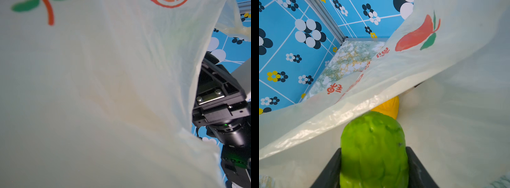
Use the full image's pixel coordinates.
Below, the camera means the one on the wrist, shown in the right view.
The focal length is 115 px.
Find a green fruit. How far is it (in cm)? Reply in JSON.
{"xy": [373, 144], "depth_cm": 7.4}
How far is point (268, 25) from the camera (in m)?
0.452
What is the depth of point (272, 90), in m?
0.510
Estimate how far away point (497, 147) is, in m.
0.193
